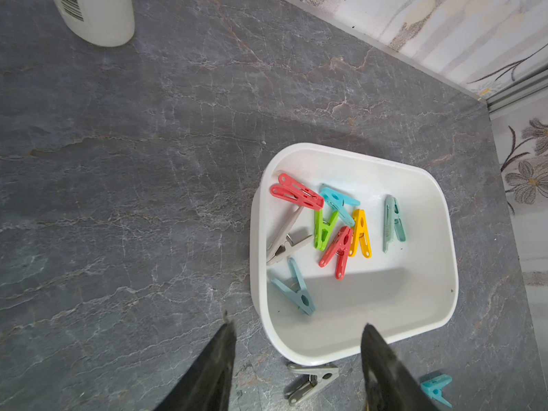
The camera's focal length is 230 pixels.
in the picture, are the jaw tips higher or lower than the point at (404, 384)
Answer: higher
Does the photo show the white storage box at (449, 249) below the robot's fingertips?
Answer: no
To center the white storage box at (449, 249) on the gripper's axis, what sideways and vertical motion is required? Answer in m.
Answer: 0.182 m to the right and 0.080 m down
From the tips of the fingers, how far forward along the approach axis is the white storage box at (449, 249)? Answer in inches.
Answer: 6.2 in
